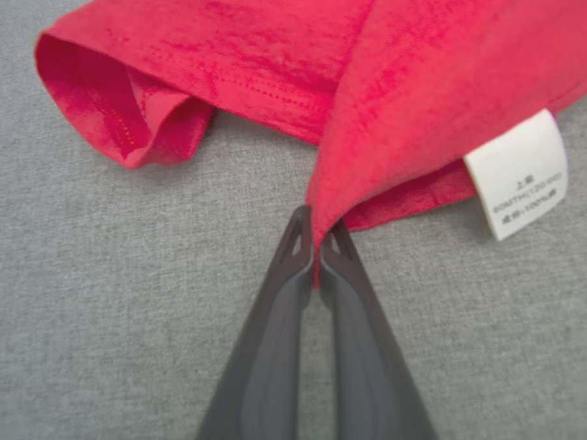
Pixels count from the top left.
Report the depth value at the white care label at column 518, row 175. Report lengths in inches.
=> Maybe 3.6 in.
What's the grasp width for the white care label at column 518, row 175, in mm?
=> That'd be about 29 mm.
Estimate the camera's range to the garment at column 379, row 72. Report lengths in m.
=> I'd say 0.095 m.
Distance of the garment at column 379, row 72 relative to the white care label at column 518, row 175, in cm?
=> 5.0 cm
